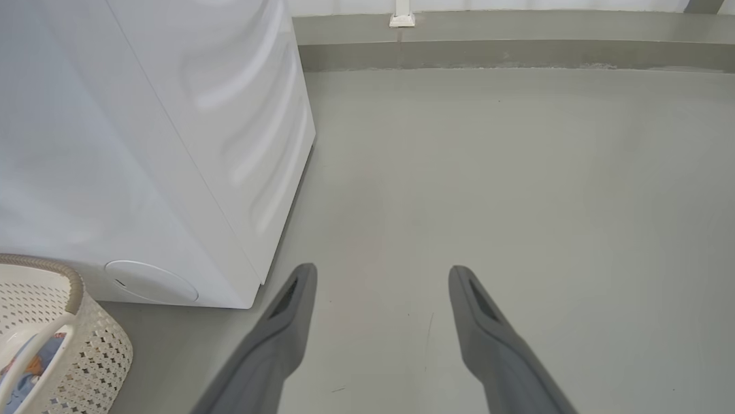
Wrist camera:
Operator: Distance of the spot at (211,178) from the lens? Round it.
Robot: 33 centimetres.
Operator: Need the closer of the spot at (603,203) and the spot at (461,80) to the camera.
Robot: Looks like the spot at (603,203).
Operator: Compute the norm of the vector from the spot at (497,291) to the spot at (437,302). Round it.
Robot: About 8 centimetres.
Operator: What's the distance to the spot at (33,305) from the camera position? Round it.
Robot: Close to 42 centimetres.
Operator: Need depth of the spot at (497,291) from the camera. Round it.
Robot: Somewhere near 40 centimetres.
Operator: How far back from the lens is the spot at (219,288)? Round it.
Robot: Around 38 centimetres.
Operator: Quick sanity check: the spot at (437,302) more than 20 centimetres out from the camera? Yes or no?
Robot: Yes.
